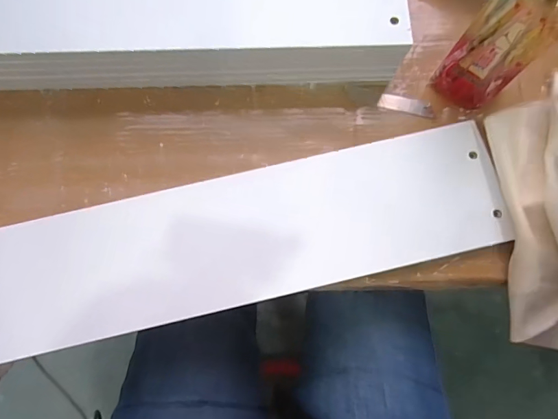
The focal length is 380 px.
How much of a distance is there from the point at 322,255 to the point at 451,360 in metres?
1.028

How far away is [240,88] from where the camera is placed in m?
0.428

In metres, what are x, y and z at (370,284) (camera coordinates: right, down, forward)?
(0.088, 0.073, 0.384)

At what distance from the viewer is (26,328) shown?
1.138 feet

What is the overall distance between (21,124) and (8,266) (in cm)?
16.4

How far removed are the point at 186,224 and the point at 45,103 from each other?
0.734ft

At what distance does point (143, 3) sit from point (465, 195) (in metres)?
0.446

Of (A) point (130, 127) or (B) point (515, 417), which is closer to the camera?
(A) point (130, 127)

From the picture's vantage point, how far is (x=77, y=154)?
1.314 feet

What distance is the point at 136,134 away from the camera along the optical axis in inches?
15.97

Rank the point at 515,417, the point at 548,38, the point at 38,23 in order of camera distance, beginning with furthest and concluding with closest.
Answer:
the point at 515,417 > the point at 38,23 > the point at 548,38

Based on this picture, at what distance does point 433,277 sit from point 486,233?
6.7cm

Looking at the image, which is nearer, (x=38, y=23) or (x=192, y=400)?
(x=192, y=400)

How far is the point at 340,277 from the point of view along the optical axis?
37.2 centimetres

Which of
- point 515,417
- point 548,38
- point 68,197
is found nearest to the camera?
point 548,38

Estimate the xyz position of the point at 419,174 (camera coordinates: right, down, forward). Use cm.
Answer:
(14.3, -3.6, 40.9)

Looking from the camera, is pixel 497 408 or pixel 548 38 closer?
pixel 548 38

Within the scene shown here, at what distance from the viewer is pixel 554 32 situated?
0.332 meters

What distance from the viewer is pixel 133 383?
428mm

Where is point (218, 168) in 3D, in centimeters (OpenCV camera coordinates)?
(-6.5, -4.4, 40.7)

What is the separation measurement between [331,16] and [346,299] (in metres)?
0.319

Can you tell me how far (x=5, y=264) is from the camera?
0.354 m

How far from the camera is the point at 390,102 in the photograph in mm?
439
